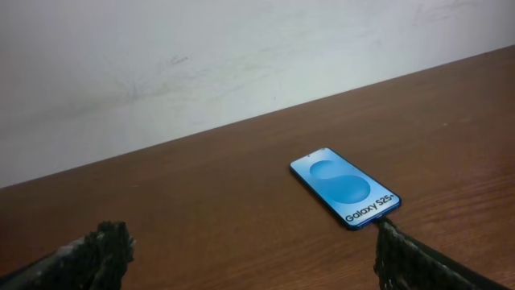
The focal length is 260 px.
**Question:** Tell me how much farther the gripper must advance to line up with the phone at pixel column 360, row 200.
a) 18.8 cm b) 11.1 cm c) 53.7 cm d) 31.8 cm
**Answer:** a

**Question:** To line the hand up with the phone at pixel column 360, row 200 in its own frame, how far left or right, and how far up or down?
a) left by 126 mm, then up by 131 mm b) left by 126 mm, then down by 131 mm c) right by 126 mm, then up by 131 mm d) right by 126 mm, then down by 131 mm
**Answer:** d

